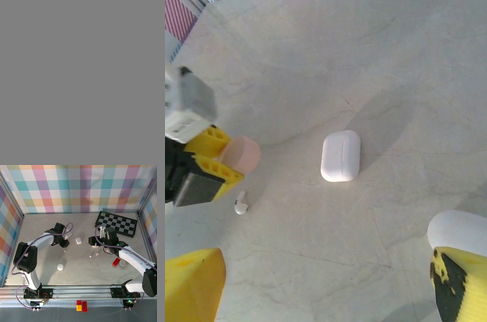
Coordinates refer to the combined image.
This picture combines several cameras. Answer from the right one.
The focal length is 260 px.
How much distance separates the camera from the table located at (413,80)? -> 308mm
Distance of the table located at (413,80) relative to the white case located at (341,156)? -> 125mm
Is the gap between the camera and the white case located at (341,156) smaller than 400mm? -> yes
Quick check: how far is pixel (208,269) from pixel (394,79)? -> 300mm
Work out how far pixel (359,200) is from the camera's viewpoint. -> 281mm
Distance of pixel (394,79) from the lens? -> 321mm
